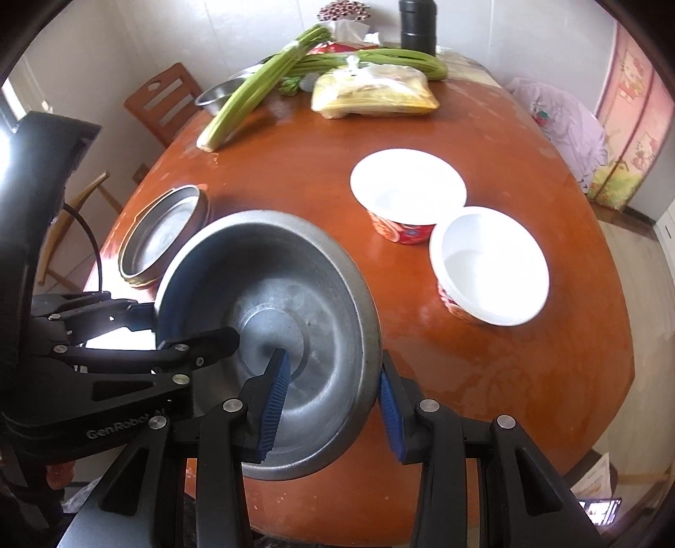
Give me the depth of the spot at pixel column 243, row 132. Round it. 0.40 m
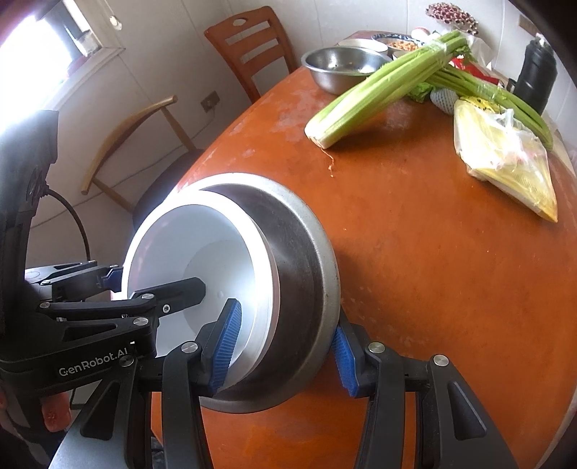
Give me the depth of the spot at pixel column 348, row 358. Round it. 0.08 m
